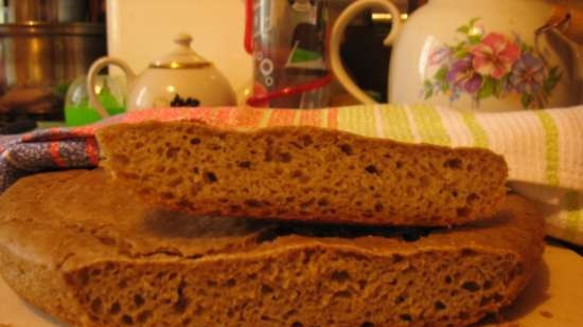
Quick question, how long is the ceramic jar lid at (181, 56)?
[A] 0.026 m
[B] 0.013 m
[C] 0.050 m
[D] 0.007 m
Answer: C
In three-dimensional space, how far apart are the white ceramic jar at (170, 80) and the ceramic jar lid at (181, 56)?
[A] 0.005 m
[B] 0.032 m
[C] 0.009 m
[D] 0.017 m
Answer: B
